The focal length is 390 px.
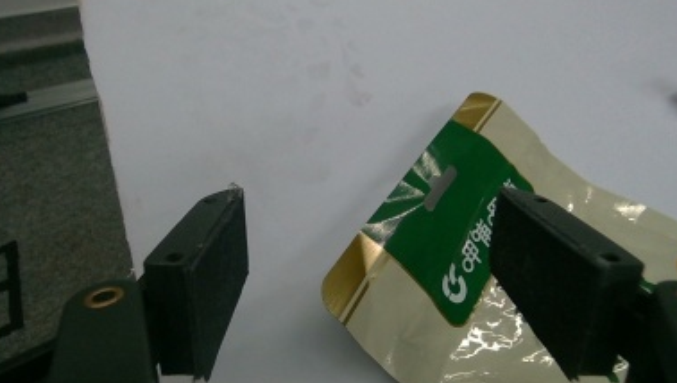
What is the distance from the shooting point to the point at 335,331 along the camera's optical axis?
13.4cm

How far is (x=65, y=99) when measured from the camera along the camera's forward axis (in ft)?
3.449

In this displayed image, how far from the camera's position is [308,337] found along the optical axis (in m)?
0.132

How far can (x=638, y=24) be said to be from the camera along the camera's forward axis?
27.1cm

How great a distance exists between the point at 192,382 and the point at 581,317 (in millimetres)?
109

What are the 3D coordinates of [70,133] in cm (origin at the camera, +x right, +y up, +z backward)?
(-69.9, 15.2, -98.8)

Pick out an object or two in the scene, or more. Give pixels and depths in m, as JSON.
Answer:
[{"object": "pouch", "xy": [450, 237], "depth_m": 0.142}]

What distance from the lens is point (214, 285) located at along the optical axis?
0.249 ft

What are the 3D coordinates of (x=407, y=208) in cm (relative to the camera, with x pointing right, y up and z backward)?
(2.4, -0.6, -13.9)

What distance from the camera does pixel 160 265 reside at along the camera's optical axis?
0.215 ft

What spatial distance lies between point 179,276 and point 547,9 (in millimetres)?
304

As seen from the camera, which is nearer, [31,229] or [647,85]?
[647,85]

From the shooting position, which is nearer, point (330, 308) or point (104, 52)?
point (330, 308)

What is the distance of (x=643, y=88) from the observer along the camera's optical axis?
0.229m

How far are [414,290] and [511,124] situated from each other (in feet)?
0.309

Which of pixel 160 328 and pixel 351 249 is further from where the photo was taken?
pixel 351 249

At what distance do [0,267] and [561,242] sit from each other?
103.7 centimetres

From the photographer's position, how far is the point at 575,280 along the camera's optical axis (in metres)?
0.073
